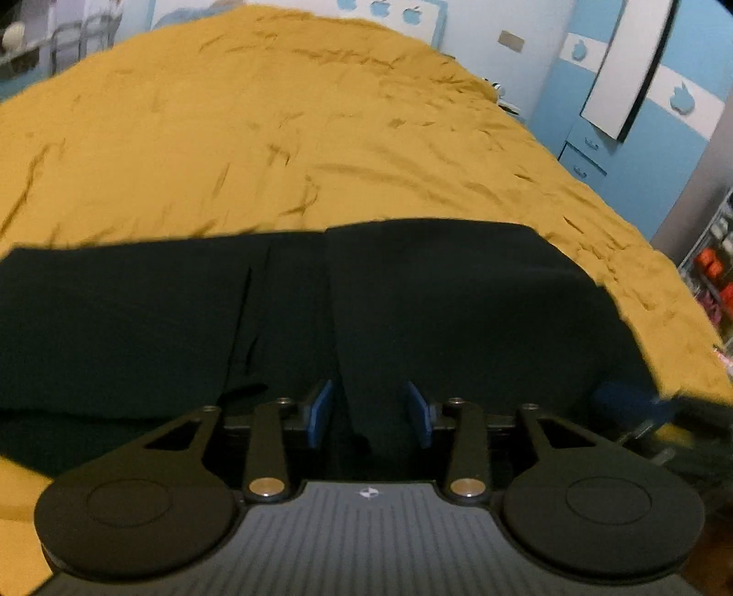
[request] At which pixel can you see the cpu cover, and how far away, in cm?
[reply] I can't find the cpu cover in this picture.
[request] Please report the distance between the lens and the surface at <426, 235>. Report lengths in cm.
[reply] 24.6 centimeters.
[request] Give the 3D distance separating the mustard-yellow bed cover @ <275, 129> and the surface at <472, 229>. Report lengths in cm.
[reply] 29.9 centimeters.
